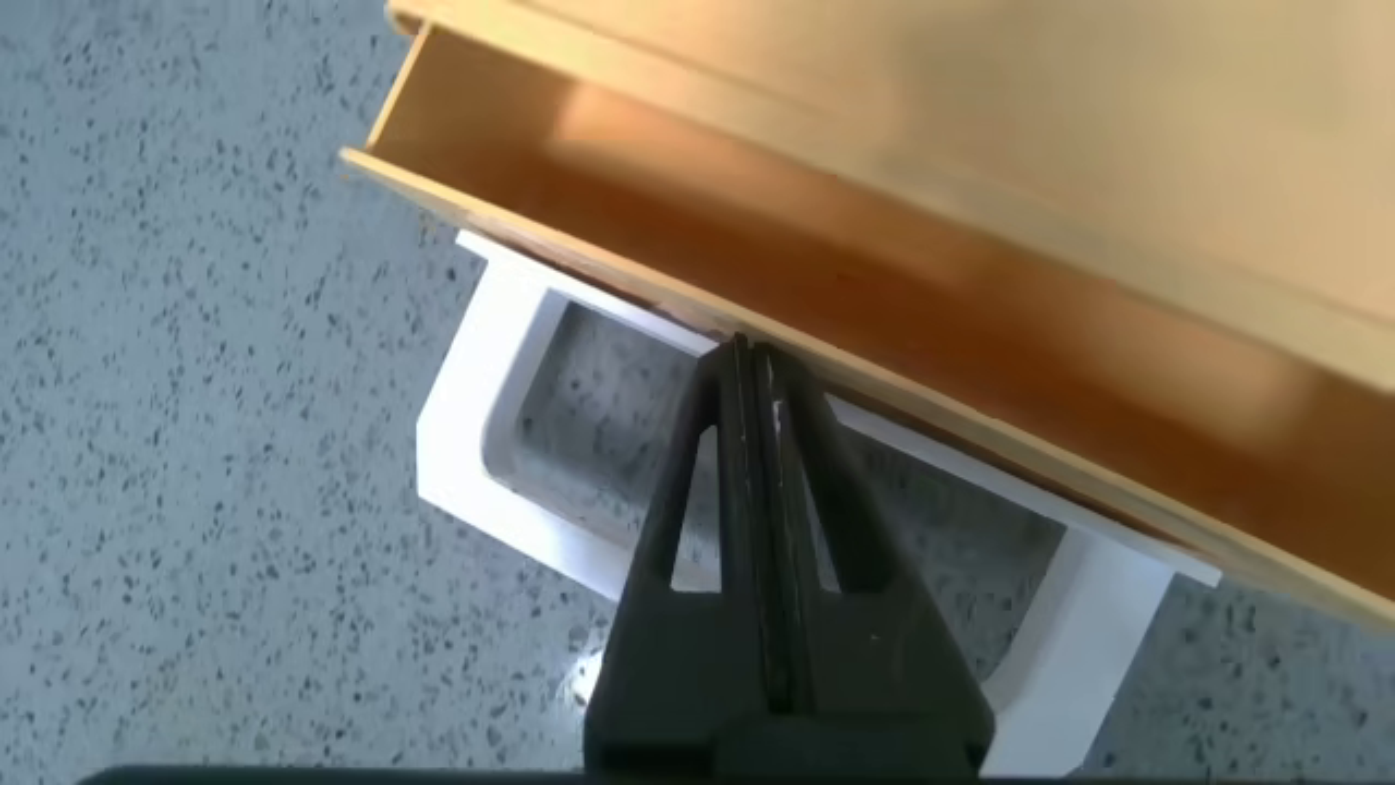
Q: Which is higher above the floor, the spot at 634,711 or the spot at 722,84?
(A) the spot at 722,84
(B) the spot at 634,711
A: B
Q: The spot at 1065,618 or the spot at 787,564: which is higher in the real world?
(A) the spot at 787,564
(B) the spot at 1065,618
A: A
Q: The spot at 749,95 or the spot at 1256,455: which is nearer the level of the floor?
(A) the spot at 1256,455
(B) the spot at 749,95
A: A
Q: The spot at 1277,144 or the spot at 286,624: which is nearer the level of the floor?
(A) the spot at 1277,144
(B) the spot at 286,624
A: B
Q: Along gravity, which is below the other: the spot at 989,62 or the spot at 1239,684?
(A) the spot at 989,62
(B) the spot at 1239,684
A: B
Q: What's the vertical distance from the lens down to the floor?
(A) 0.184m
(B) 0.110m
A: A
